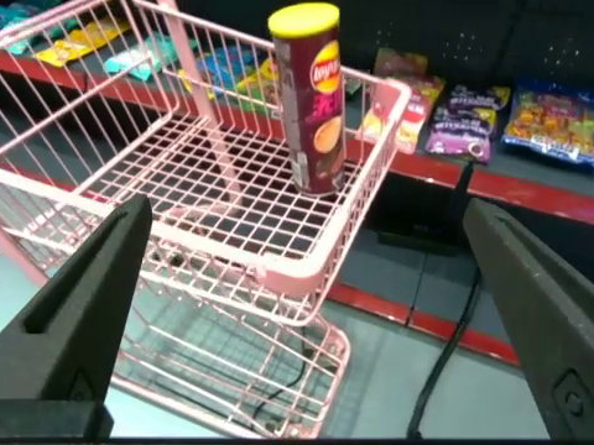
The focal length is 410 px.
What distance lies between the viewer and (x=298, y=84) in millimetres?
401

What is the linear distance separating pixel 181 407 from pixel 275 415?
0.202m

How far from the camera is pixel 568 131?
0.716 m

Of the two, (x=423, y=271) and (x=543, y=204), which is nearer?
(x=543, y=204)

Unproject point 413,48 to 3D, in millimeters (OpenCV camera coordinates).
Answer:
(251, -375, 878)

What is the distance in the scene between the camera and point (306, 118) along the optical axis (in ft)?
1.399

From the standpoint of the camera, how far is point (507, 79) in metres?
0.852

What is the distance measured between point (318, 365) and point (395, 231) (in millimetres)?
395

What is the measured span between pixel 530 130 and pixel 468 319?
450mm

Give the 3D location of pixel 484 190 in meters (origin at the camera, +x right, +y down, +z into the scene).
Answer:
(0.319, -0.054, 0.697)

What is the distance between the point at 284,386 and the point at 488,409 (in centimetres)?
46.1

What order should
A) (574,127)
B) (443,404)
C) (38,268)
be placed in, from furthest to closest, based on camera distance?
(443,404) > (574,127) > (38,268)

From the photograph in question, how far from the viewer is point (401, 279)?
39.94 inches

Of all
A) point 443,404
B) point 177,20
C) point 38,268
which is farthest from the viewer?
point 443,404

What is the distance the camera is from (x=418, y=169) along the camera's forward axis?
0.720m

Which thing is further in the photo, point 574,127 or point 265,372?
point 265,372

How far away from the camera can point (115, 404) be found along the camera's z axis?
0.873 metres

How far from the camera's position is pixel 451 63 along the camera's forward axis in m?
0.872

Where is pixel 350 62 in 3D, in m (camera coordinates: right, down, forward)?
(0.125, -0.374, 0.946)

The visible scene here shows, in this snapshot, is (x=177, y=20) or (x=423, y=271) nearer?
(x=177, y=20)

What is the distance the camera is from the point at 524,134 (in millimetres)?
705

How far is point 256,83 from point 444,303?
667 mm

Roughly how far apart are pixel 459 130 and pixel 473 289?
432 millimetres
